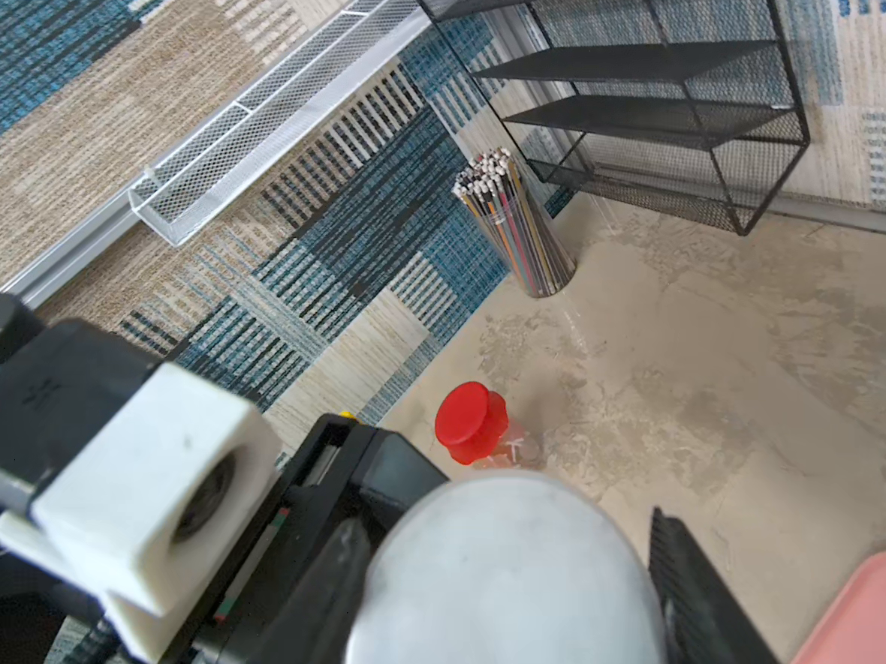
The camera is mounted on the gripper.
**Question:** Determine whether the red lid at (470,425) is narrower than 2.9 cm. (yes/no)
**Answer:** no

**Question:** The red lid at (470,425) is how far from the camera?
**Answer:** 47.9 cm

